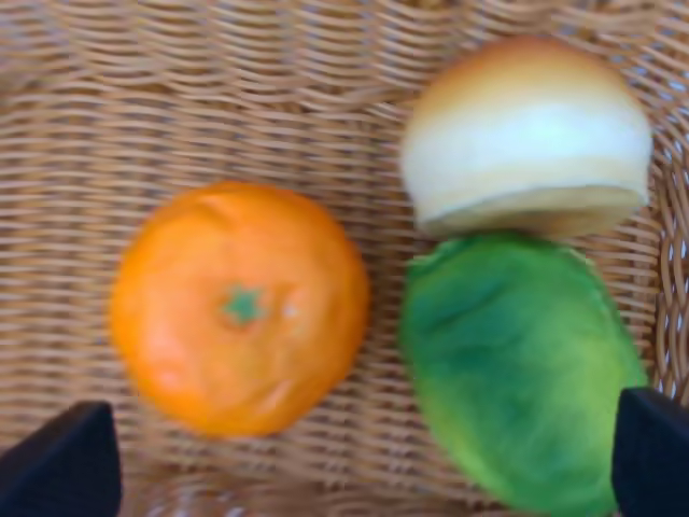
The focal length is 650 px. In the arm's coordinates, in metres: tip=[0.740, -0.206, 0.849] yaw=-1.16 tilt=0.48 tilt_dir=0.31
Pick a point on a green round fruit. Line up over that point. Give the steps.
Green round fruit: at (520, 352)
Spot straight below the gripper: (341, 379)
Error right in the picture: about 0.041 m
Error up in the picture: about 0.012 m
Picture right, in the arm's axes = (cos(yaw), sin(yaw)) = (cos(-1.16), sin(-1.16)) = (0.399, -0.917)
Picture up, in the arm's axes = (-sin(yaw), cos(yaw)) = (0.917, 0.399)
Move = error right * picture right + error up * picture up = 0.041 * (0.399, -0.917) + 0.012 * (0.917, 0.399) = (0.027, -0.033) m
Target = tip + move = (0.740, -0.206) + (0.027, -0.033) = (0.767, -0.239) m
Distance to move = sqrt(0.027^2 + (-0.033)^2) = 0.043 m
Lined up before the move (within 0.02 m)? 0.043 >= 0.02, so no
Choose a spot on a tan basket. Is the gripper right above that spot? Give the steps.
Tan basket: at (140, 101)
Spot straight below the gripper: (341, 379)
Error right in the picture: about -0.069 m
Error up in the picture: about 0.095 m
Picture right, in the arm's axes = (cos(yaw), sin(yaw)) = (cos(-1.16), sin(-1.16)) = (0.399, -0.917)
Picture up, in the arm's axes = (-sin(yaw), cos(yaw)) = (0.917, 0.399)
Move = error right * picture right + error up * picture up = -0.069 * (0.399, -0.917) + 0.095 * (0.917, 0.399) = (0.060, 0.101) m
Target = tip + move = (0.740, -0.206) + (0.060, 0.101) = (0.800, -0.105) m
Distance to move = sqrt(0.060^2 + 0.101^2) = 0.117 m
Lined up (within 0.02 m)? 0.117 >= 0.02, so no
